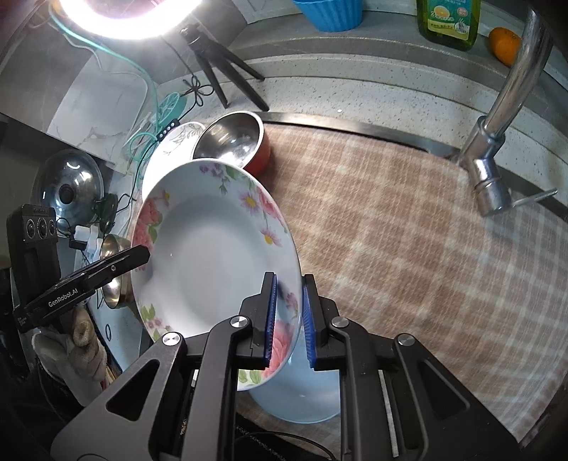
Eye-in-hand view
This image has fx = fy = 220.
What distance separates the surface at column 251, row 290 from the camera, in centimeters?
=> 15.4 centimeters.
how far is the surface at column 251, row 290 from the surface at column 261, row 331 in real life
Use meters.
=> 0.079 meters.
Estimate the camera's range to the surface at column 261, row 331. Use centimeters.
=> 7.7 centimeters.
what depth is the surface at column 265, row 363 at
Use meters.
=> 0.067 meters.
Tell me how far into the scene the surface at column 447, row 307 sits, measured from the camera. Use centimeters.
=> 17.3 centimeters.
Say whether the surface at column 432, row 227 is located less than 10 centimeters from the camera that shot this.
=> No.
